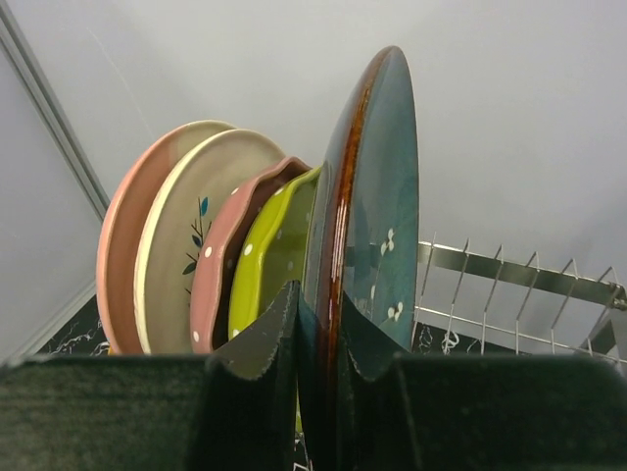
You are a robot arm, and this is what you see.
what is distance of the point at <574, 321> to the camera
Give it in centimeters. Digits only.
59.6

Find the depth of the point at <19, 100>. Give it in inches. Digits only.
26.3

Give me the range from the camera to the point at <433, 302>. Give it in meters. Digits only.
0.692

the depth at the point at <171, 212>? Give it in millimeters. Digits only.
223

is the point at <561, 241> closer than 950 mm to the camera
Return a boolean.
true

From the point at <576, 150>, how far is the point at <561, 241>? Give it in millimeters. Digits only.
137

